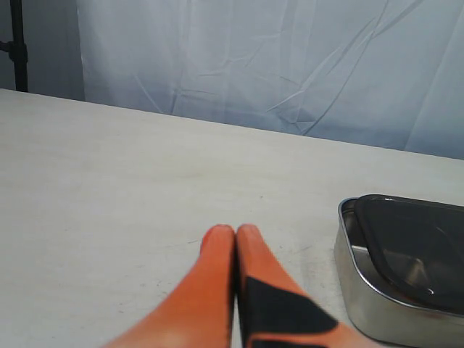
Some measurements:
the lid distance along gripper axis (cm) = 21.2
TCP lateral offset to the lid (cm; count right as positive) = 18.4
